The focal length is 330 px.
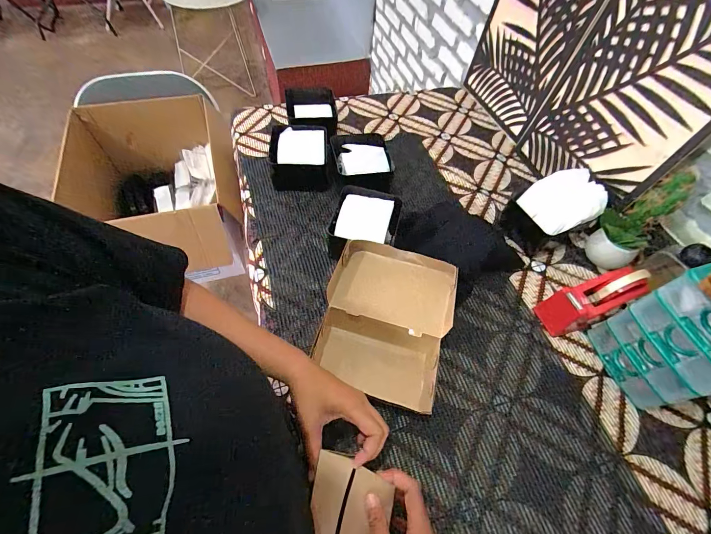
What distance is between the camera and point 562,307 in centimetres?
53.3

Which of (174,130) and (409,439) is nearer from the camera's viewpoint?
(409,439)

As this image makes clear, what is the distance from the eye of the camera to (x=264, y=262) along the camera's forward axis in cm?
60.2

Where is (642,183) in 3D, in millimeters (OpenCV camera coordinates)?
(513, -149, 583)

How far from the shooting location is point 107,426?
6.54 inches

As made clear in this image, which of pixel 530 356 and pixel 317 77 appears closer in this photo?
pixel 530 356

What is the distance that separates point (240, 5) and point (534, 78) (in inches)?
82.32

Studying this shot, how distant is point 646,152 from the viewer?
22.75 inches

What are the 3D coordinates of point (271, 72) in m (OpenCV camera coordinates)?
(-0.571, -1.316, 2.210)

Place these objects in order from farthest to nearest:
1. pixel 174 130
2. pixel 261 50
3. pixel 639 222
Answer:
1. pixel 261 50
2. pixel 174 130
3. pixel 639 222

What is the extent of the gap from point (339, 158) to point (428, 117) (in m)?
0.363

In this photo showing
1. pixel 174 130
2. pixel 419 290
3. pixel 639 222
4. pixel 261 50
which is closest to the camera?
pixel 419 290

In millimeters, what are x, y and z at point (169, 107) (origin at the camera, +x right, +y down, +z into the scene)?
(-572, -491, 1002)

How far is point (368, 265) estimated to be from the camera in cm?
53.6

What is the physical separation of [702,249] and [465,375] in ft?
1.399

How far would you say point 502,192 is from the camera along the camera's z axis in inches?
29.39

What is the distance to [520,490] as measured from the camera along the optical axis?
435 mm

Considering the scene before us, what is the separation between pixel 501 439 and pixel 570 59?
0.747 meters

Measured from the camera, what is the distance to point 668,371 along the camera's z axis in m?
0.450

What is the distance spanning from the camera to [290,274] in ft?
1.950

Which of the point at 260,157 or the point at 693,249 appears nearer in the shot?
the point at 693,249

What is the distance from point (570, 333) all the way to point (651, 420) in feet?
0.514

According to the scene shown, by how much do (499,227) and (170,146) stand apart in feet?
3.428
